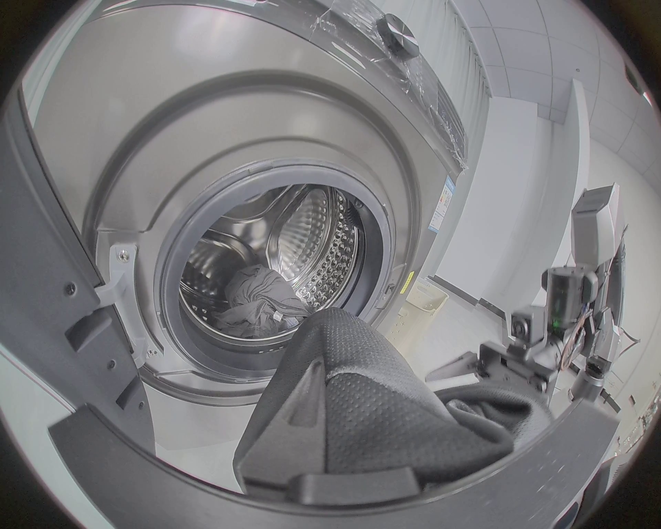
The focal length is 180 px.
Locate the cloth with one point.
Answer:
(386, 406)

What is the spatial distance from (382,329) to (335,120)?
418mm

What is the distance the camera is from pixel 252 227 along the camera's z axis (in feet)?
1.342

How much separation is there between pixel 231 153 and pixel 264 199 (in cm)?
30.6

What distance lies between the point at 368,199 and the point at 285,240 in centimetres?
33.5

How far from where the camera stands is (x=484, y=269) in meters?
1.754

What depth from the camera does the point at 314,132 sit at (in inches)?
5.42

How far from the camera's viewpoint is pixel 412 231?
296 millimetres

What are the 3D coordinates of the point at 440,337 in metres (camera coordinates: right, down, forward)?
(0.752, 0.502, 1.048)

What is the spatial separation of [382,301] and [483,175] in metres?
2.416

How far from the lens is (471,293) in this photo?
1.885 m

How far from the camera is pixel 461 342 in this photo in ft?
3.436

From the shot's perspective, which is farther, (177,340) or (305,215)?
(305,215)

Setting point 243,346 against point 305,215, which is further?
point 305,215

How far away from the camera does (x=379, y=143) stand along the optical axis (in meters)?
0.176

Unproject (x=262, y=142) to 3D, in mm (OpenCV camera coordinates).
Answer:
(-54, -97, 120)

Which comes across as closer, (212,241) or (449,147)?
(449,147)

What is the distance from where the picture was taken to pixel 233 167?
0.380 ft
